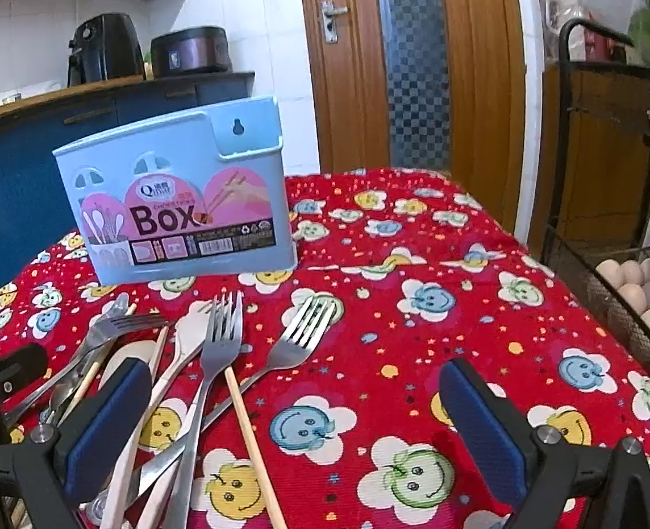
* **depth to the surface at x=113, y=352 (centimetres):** 18.9
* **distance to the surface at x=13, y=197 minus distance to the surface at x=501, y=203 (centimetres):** -86.5
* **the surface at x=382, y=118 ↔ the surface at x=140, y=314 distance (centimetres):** 128.8
